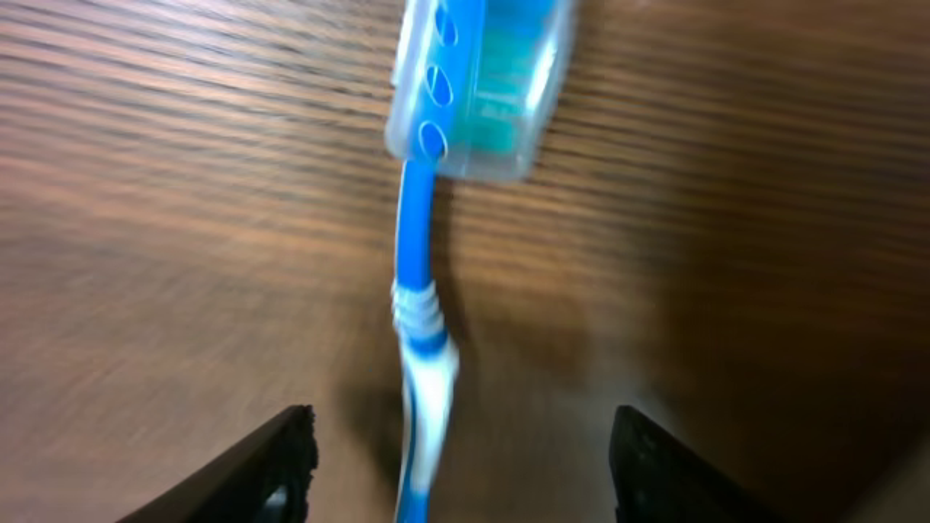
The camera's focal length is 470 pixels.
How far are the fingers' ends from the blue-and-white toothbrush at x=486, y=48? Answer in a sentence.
The gap between the jaw tips and the blue-and-white toothbrush at x=486, y=48 is about 70mm.
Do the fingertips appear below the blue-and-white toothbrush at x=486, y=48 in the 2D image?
Yes.
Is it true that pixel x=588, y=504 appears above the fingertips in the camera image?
No.
